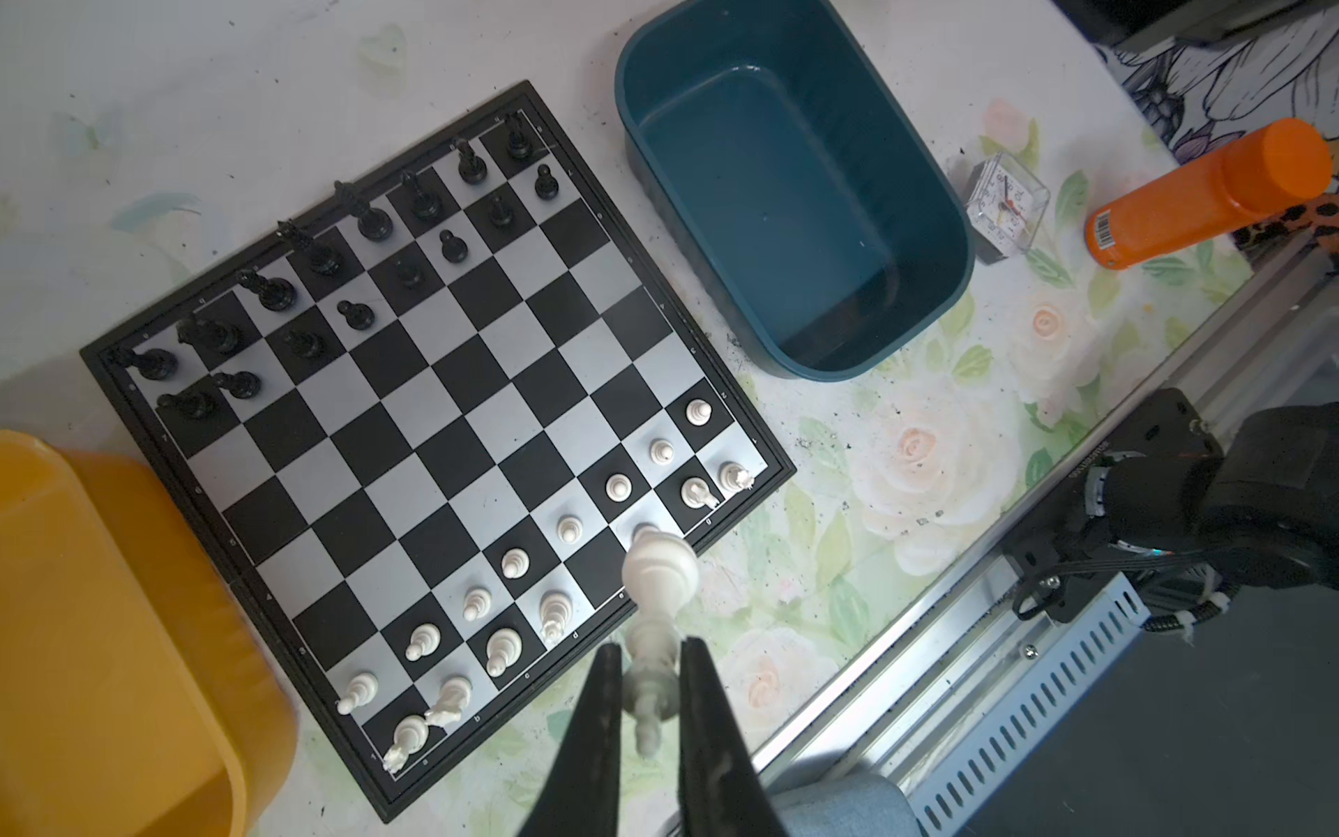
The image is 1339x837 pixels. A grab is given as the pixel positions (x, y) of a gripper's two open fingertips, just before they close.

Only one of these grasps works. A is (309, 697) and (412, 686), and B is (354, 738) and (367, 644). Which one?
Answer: B

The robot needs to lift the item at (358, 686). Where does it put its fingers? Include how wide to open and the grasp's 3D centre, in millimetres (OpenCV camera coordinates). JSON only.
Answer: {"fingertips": [[333, 714], [386, 671]], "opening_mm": 35, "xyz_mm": [-170, 158, 274]}

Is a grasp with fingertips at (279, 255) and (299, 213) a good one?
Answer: Yes

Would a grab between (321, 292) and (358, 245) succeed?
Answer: No

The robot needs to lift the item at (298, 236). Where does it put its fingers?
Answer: [[274, 229], [349, 265]]

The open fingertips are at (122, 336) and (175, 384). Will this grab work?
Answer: Yes

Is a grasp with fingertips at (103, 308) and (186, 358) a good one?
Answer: No

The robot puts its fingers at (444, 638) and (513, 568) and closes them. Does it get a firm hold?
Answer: Yes

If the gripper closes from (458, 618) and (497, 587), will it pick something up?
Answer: Yes

